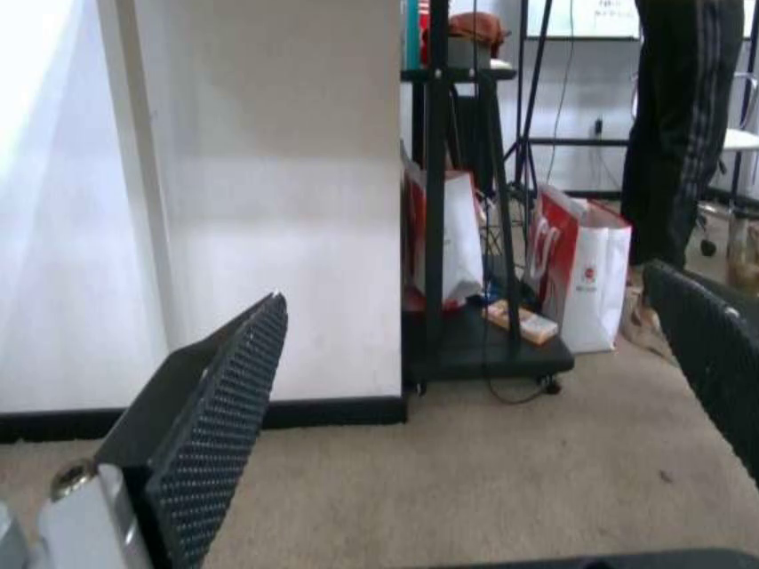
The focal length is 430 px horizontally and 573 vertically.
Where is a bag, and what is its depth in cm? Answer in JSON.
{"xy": [579, 245], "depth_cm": 112.5}
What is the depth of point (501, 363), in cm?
100.6
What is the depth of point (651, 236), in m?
1.273
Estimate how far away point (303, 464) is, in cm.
83.2
